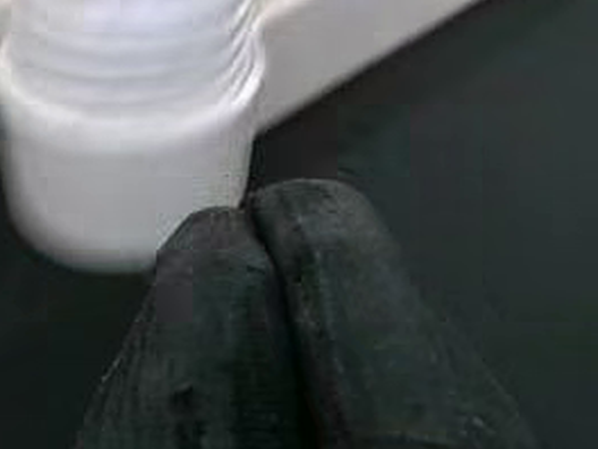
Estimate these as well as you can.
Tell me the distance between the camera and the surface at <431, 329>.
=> 7.3 centimeters.
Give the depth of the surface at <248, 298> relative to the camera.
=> 7.3 centimeters.
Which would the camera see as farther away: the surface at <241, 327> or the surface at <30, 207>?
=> The surface at <30, 207>.
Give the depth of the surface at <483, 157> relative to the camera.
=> 24.5 centimeters.
